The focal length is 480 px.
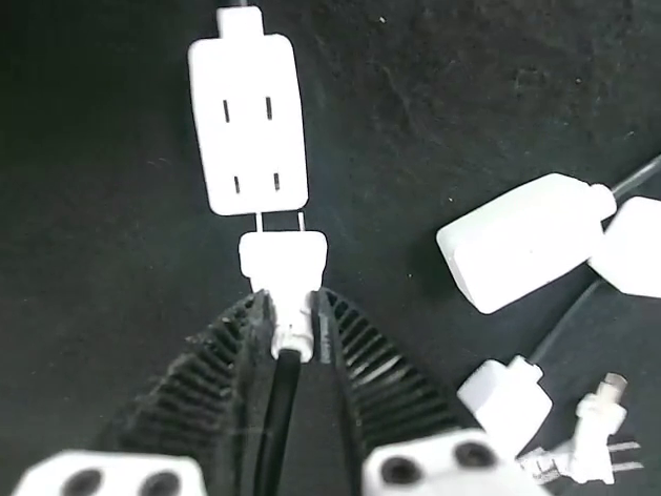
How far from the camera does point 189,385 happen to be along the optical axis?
9.4 cm

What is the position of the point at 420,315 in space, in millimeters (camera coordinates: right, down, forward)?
(36, 27, 192)

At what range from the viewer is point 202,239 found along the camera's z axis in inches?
6.64

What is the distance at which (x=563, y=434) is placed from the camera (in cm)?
23.0

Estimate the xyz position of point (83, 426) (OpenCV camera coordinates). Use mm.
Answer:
(-103, 74, 200)

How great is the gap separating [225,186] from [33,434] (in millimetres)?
144

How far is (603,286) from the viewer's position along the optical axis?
0.194 metres

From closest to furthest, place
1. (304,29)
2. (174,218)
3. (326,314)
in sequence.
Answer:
(326,314), (304,29), (174,218)

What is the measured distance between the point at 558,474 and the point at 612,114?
0.566ft

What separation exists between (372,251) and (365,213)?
16mm

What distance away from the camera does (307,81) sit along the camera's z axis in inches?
5.84

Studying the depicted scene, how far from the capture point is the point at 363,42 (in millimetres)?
145

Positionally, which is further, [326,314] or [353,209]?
[353,209]

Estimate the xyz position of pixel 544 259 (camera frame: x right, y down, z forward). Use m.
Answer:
(0.072, 0.004, 0.163)

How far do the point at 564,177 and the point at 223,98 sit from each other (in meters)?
0.116

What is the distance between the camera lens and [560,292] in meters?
0.193

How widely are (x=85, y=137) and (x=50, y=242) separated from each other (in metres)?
0.041

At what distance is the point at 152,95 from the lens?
146 mm

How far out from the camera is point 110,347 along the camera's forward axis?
18.5 centimetres

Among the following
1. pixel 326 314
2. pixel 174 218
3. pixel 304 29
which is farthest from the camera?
pixel 174 218

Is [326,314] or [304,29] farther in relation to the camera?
[304,29]

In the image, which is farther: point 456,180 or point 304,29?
point 456,180

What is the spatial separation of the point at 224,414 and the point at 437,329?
0.405ft
